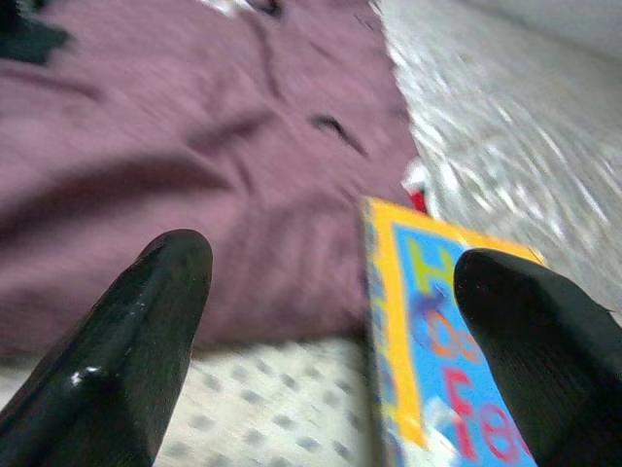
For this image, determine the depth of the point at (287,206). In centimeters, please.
21.8

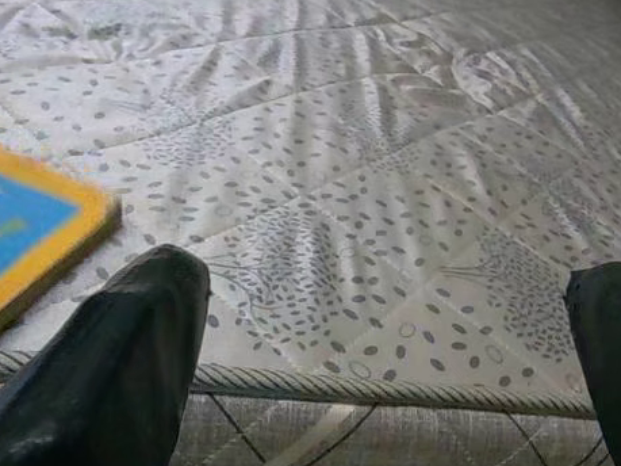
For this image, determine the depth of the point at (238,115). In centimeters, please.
40.9

